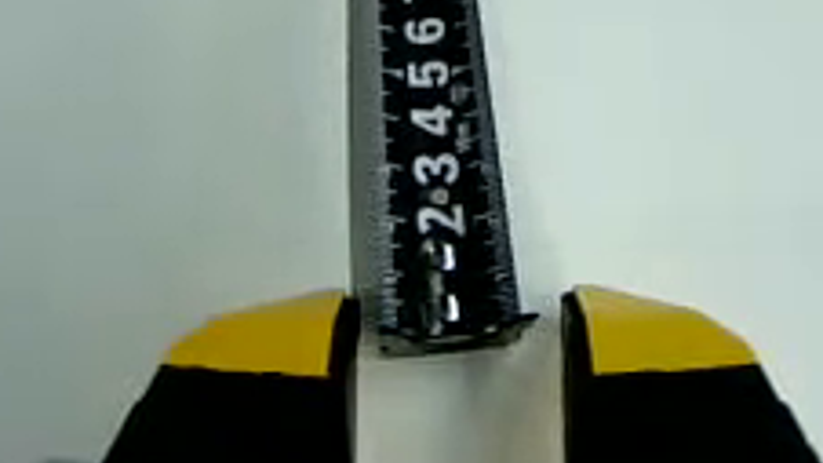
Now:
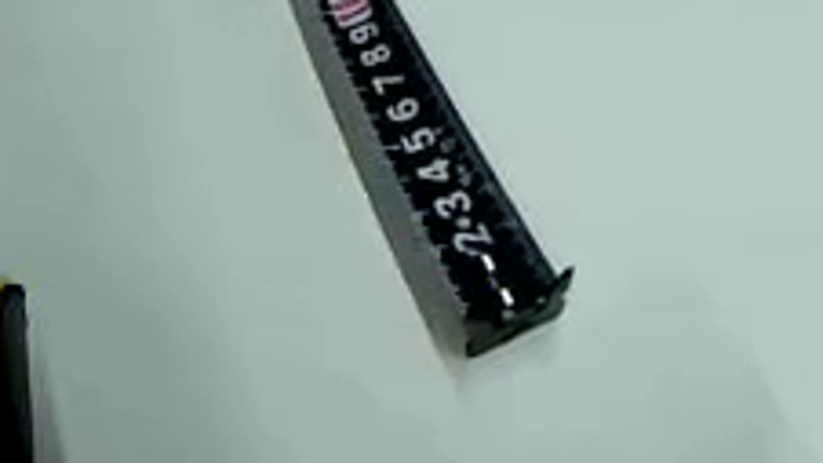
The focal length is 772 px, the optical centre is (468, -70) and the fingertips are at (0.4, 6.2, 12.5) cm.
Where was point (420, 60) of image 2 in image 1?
out of view
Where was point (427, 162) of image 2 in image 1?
[428, 105]
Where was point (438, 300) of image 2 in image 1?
[371, 281]
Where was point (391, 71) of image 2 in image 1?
out of view
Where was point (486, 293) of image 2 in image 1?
[423, 297]
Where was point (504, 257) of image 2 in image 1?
[469, 258]
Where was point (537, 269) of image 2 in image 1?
[501, 289]
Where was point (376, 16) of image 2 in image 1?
out of view
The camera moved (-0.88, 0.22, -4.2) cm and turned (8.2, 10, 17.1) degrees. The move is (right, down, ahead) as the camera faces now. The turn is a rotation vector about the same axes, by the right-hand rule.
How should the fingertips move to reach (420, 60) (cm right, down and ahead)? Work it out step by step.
Same point in image 1: out of view, so can't triangulate
Depth by eye ≈ 19.6 cm
Right of the camera = (x - centre x) · depth / focal length = (420 - 468) · 19.6 / 772 = -1.2 cm
Down from the camera = (y - centre y) · depth / focal length = (60 - (-70)) · 19.6 / 772 = 3.3 cm
From the fingertips = (right, down, depth) - fingertips = (-1.2, 3.3, 19.6) - (0.4, 6.2, 12.5) = (-1.6, -2.9, 7.1) cm
Between the fingers? no
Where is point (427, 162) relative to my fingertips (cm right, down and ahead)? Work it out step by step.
Same point in image 1: (428, 105)
Lens distortion: small
With the camera's turn undone = (428, 105) rotated by (-8.2, -10, -17.1) degrees = (362, 254)
Disparity in y = 254 - 162 = 92 px
Pixels from centre = 254 - (-70) = 324 px
Depth = (focal length · move down - pixels from centre · move ahead) / disparity = (772 · 0.22 - 324 · (-4.2)) / 92 = (169.84 - (-1360.8)) / 92 = 1530.64 / 92 = 16.6 cm
Right of the camera = (x - centre x) · depth / focal length = (427 - 468) · 16.6 / 772 = -0.9 cm
Down from the camera = (y - centre y) · depth / focal length = (162 - (-70)) · 16.6 / 772 = 5.0 cm
From the fingertips = (right, down, depth) - fingertips = (-0.9, 5.0, 16.6) - (0.4, 6.2, 12.5) = (-1.3, -1.2, 4.1) cm
Between the fingers? no
